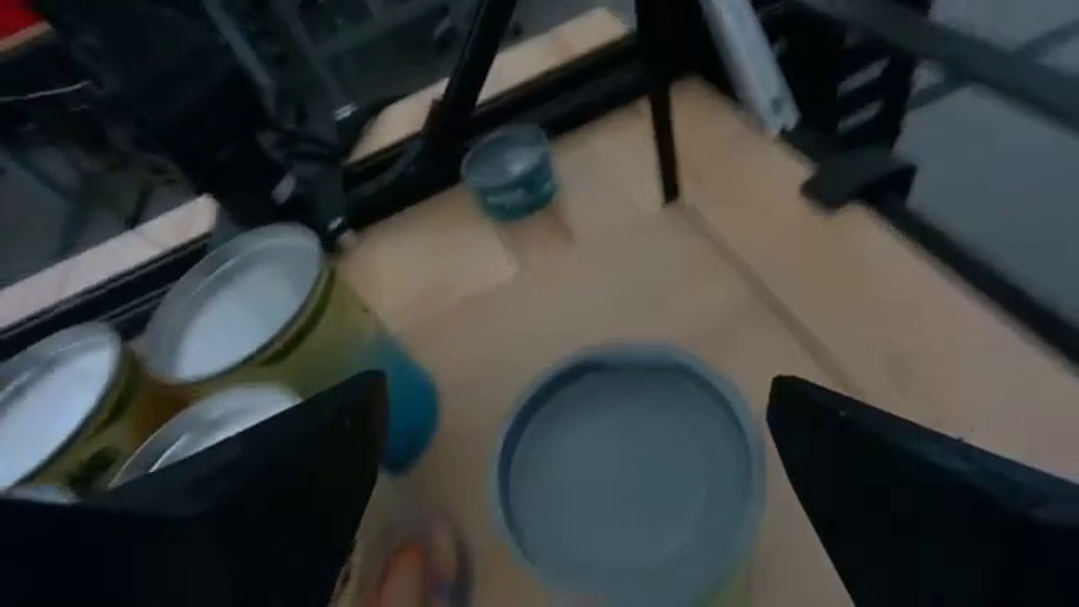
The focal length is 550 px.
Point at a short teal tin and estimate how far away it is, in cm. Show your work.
Location: (508, 174)
Endpoints: (468, 187), (550, 159)
Apparent size = √((550 − 468)² + (187 − 159)²) = 87 px
Physical size ≈ 6.0 cm
Distance from the camera = focal length × physical size ÷ apparent size = 550 × 6.0 ÷ 87 = 37.9 cm
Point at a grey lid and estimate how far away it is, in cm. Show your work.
Location: (238, 297)
Endpoints: (153, 373), (311, 233)
Apparent size = √((311 − 153)² + (373 − 233)²) = 211 px
Physical size ≈ 6.8 cm
Distance from the camera = focal length × physical size ÷ apparent size = 550 × 6.8 ÷ 211 = 17.7 cm
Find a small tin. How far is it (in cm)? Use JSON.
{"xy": [248, 403], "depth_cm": 15.1}
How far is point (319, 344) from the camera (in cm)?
17.9
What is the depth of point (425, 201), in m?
0.438
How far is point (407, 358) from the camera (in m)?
0.234
